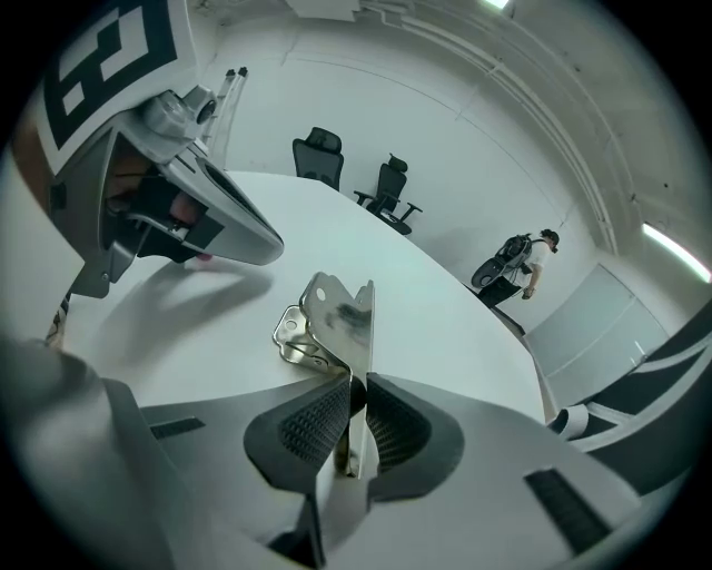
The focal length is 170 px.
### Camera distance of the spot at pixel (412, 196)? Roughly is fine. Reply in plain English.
That's 2.1 metres.

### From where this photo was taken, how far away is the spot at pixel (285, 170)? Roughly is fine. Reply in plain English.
About 2.1 metres from the camera.

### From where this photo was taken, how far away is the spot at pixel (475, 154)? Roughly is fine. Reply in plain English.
About 1.5 metres from the camera.

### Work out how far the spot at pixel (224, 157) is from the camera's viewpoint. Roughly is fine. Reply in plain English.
About 2.0 metres from the camera.

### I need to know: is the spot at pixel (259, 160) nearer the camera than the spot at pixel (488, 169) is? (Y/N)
N

